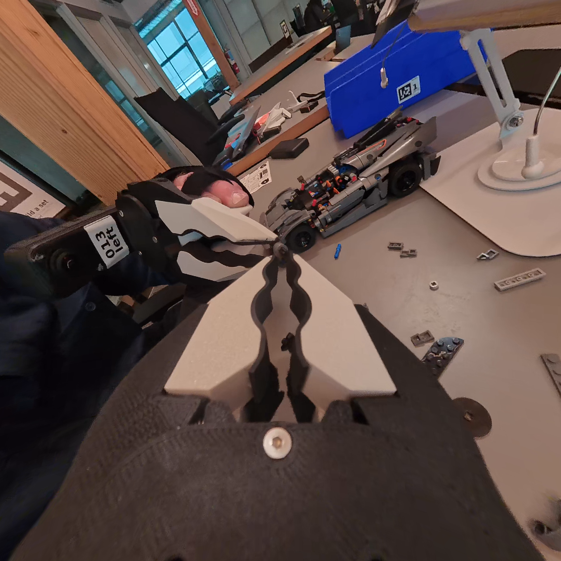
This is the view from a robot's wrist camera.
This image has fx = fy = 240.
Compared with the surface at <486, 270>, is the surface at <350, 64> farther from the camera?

Yes

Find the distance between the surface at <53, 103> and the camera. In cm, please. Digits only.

54.7

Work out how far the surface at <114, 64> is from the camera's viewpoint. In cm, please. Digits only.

352.1

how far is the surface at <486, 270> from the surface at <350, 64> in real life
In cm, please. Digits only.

65.1

